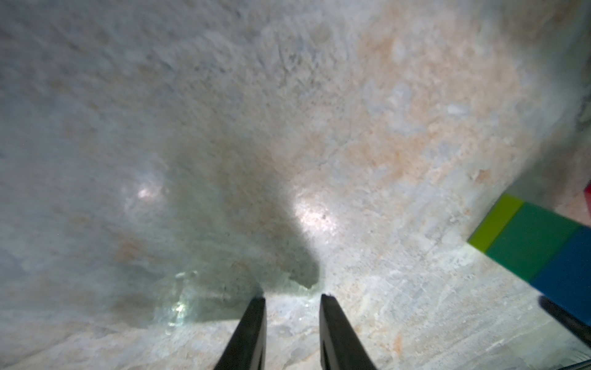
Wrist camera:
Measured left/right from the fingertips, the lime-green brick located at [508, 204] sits 11.4 centimeters to the right.
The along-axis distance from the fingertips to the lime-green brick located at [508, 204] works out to 3.2 centimeters.
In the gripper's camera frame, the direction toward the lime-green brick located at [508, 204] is up.
